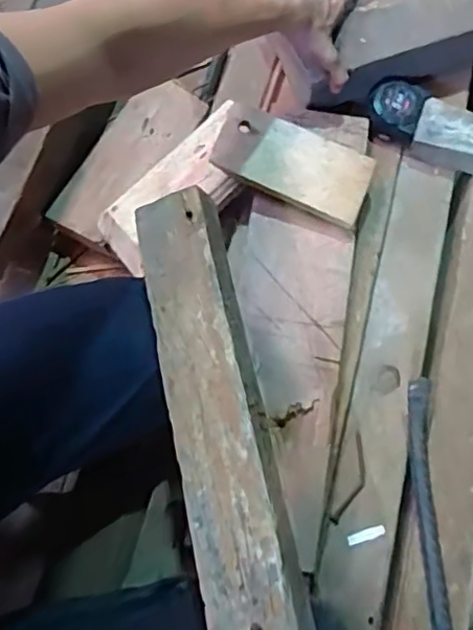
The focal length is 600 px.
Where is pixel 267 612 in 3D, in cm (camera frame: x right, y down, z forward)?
(2.0, 17.3, 40.9)

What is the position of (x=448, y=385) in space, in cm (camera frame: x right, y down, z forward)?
(22.6, 7.0, 65.6)

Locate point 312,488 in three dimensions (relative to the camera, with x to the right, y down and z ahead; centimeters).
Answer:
(7.3, 15.4, 60.6)

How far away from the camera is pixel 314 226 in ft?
2.142

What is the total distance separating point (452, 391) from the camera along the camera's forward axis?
0.652 metres

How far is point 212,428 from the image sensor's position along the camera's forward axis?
17.07 inches

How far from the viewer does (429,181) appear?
2.276ft

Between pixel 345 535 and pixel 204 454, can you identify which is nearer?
pixel 204 454

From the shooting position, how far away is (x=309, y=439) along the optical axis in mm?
615

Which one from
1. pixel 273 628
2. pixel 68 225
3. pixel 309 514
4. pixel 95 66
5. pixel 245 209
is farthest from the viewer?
pixel 68 225

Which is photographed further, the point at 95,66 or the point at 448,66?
the point at 448,66

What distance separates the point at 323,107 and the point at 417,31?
0.462 feet

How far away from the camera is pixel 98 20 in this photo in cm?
37.4

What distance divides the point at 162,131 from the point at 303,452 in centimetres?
44.5

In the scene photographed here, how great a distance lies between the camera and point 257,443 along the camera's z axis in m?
0.435

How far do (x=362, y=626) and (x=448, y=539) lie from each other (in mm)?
109

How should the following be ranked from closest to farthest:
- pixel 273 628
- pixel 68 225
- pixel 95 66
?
pixel 95 66
pixel 273 628
pixel 68 225

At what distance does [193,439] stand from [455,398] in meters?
0.335

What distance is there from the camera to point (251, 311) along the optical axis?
2.052 feet

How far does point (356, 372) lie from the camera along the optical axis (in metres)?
0.646

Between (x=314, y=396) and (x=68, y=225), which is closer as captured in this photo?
(x=314, y=396)

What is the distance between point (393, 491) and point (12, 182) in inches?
20.56

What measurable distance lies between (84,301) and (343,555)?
1.104 ft
